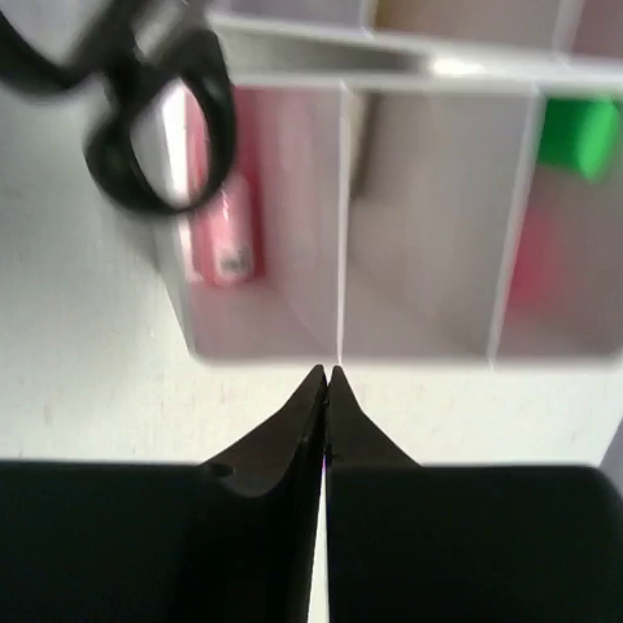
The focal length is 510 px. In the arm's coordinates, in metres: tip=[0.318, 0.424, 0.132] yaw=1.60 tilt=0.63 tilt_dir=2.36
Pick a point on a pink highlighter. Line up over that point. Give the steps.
Pink highlighter: at (222, 227)
Spot straight below the gripper: (230, 265)
Error right in the image: about -0.002 m
Error up in the image: about 0.017 m
Image right, in the arm's axes = (cos(yaw), sin(yaw)) = (cos(1.60), sin(1.60)) = (-0.029, 1.000)
Image up, in the arm's axes = (-sin(yaw), cos(yaw)) = (-1.000, -0.029)
Move = error right * image right + error up * image up = -0.002 * (-0.029, 1.000) + 0.017 * (-1.000, -0.029) = (-0.017, -0.002) m
Target = tip + move = (0.318, 0.424) + (-0.017, -0.002) = (0.301, 0.422) m
Distance to move = sqrt((-0.017)^2 + (-0.002)^2) = 0.017 m
Lined up already (within 0.02 m)? 0.017 < 0.02, so yes
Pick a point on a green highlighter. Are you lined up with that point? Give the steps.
Green highlighter: at (579, 135)
Spot straight below the gripper: (230, 265)
Error right in the image: about 0.096 m
Error up in the image: about 0.061 m
Image right, in the arm's axes = (cos(yaw), sin(yaw)) = (cos(1.60), sin(1.60)) = (-0.029, 1.000)
Image up, in the arm's axes = (-sin(yaw), cos(yaw)) = (-1.000, -0.029)
Move = error right * image right + error up * image up = 0.096 * (-0.029, 1.000) + 0.061 * (-1.000, -0.029) = (-0.064, 0.094) m
Target = tip + move = (0.318, 0.424) + (-0.064, 0.094) = (0.254, 0.518) m
Distance to move = sqrt((-0.064)^2 + 0.094^2) = 0.114 m
Lined up (within 0.02 m)? 0.114 >= 0.02, so no
